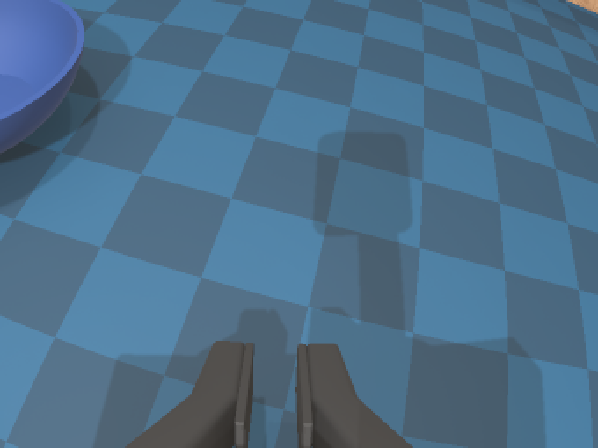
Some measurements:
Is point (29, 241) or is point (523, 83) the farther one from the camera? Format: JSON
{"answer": "point (523, 83)"}

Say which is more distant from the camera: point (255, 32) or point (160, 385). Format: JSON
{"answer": "point (255, 32)"}

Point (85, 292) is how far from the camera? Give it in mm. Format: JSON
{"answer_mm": 163}

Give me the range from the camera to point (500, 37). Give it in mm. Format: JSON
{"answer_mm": 336}

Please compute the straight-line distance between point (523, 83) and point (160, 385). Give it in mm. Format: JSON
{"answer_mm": 278}

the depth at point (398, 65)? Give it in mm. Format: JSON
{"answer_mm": 283}

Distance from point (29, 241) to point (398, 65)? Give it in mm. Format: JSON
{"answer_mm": 216}

